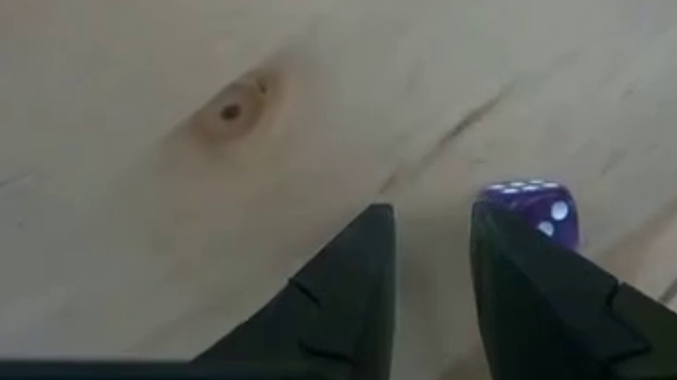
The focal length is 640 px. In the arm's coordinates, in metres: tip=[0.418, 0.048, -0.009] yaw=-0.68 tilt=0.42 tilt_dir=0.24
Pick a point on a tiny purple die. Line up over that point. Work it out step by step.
Tiny purple die: at (538, 199)
Spot straight below the gripper: (427, 219)
Offset right in the picture ~ 0.021 m
Offset up in the picture ~ 0.003 m
Picture right, in the arm's axes = (cos(yaw), sin(yaw)) = (cos(-0.68), sin(-0.68)) = (0.778, -0.629)
Picture up, in the arm's axes = (-sin(yaw), cos(yaw)) = (0.629, 0.778)
Move = offset right * picture right + offset up * picture up = 0.021 * (0.778, -0.629) + 0.003 * (0.629, 0.778) = (0.018, -0.011) m
New position = tip + move = (0.418, 0.048) + (0.018, -0.011) = (0.436, 0.037) m
Length of the move = sqrt(0.018**2 + (-0.011)**2) = 0.021 m
Lined up to begin with (within 0.02 m)? 0.021 >= 0.02, so no
